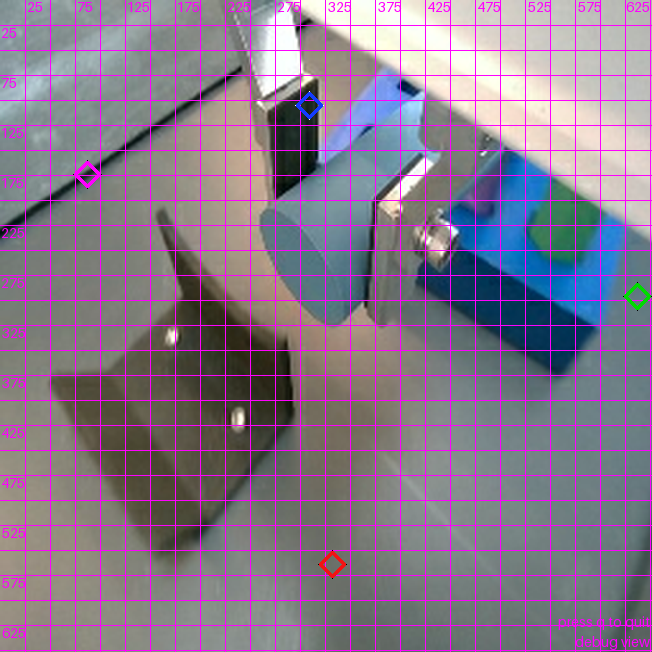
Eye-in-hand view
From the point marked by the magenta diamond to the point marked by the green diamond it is 0.507 m.
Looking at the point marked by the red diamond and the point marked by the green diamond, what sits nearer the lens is the point marked by the red diamond.
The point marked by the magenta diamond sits 0.390 m from the camera.
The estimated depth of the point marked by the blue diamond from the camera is 0.131 m.
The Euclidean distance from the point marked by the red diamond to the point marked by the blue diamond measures 0.198 m.
